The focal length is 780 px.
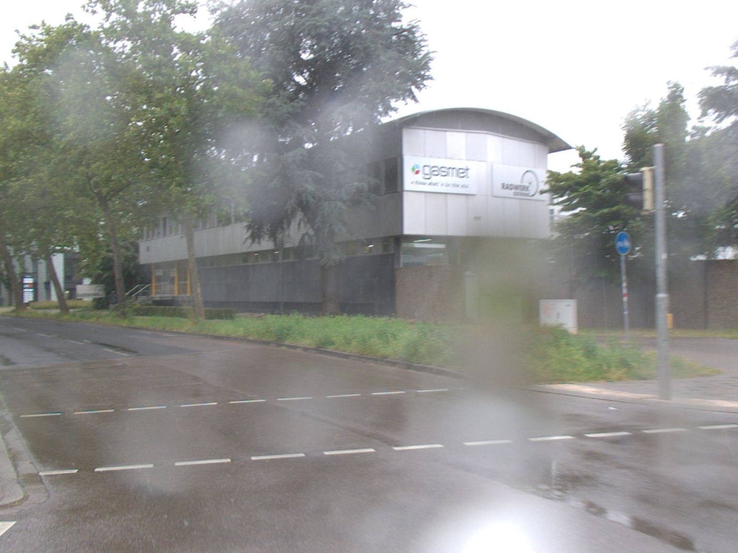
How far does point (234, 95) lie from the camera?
2641 cm

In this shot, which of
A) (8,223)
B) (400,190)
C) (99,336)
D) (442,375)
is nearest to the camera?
(8,223)

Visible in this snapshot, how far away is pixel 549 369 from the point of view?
12718 millimetres

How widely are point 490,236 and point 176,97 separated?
17.0 meters

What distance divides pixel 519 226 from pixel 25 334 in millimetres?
33977

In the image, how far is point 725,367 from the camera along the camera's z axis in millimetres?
14314

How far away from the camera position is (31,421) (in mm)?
6424

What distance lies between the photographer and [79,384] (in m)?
6.55

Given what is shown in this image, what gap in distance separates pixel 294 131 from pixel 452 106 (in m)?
8.22

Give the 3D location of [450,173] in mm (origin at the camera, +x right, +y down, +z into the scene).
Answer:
(3819, -4584, 36148)

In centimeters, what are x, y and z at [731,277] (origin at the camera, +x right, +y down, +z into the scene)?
(1259, 5, 2660)

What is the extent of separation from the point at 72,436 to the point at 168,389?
838 mm

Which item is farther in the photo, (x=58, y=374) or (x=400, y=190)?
(x=400, y=190)

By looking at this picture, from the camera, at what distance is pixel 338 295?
36397 millimetres

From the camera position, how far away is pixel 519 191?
1516 inches

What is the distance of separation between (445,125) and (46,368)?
31.6 meters

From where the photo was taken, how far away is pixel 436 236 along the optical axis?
37906 mm

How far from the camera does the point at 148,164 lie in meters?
31.9

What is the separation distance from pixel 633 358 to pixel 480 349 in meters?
2.67

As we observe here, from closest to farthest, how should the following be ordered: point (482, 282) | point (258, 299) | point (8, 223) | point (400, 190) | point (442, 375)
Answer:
point (8, 223)
point (442, 375)
point (482, 282)
point (400, 190)
point (258, 299)

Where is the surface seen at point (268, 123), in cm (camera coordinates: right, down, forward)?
(-412, -603, 3217)

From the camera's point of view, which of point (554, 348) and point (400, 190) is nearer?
point (554, 348)
